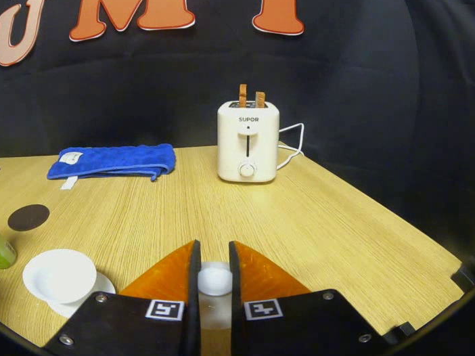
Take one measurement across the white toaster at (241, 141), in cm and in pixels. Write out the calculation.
True size ~ 12.2 cm
Edge pixels: (217, 141), (277, 141)
Apparent size = 277 - 217 = 60 px
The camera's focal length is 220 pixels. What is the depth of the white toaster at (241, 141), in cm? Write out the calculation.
Depth = focal length * true size / apparent size = 220 * 12.2 / 60 = 44.7 cm
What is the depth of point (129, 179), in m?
0.496
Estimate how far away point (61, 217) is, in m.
0.311
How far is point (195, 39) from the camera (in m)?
0.551
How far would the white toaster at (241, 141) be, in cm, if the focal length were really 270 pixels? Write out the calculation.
Depth = focal length * true size / apparent size = 270 * 12.2 / 60 = 54.9 cm
